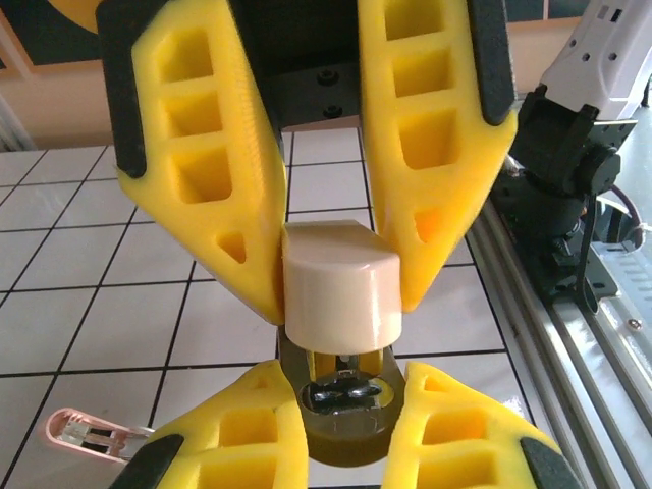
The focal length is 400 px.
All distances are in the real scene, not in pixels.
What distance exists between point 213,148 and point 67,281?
45.1 centimetres

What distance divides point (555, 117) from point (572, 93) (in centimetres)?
2.2

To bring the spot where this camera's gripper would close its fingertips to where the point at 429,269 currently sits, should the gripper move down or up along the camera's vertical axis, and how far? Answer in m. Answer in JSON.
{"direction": "up", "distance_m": 0.030}

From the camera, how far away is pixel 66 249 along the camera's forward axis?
47.7 centimetres

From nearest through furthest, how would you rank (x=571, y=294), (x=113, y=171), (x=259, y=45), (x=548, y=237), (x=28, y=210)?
1. (x=259, y=45)
2. (x=571, y=294)
3. (x=548, y=237)
4. (x=28, y=210)
5. (x=113, y=171)

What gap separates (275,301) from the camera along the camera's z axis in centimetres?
7.7

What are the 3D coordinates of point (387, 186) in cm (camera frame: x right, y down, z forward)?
(1.1, -1.1, 7.3)

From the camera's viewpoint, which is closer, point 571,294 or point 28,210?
point 571,294

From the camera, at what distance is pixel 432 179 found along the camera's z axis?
2.84 inches

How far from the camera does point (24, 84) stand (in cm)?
63.3

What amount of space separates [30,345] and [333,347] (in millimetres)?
431

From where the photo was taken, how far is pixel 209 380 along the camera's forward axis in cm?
34.6

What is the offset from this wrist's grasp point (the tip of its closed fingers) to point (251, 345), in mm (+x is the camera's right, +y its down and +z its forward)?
(-68, 56, 273)

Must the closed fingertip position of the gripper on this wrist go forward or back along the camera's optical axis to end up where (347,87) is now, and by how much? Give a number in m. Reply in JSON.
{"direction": "forward", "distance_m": 0.033}

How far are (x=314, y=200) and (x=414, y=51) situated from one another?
0.434 meters

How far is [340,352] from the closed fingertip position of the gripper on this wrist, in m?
0.029

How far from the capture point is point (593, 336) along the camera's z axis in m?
0.349

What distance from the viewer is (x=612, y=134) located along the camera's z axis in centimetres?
32.3

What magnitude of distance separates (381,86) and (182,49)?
0.133ft

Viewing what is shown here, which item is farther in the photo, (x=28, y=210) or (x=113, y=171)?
(x=113, y=171)

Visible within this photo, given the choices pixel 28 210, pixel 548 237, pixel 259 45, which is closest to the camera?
pixel 259 45

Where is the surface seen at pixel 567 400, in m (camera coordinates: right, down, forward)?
(0.191, 0.121, 0.313)

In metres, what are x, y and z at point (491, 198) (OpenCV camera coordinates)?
(0.198, -0.057, 0.474)

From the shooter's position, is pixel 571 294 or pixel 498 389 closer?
pixel 498 389

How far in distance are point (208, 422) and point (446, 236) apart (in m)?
0.052

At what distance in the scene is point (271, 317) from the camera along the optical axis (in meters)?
0.079

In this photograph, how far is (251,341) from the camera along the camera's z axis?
1.212 feet
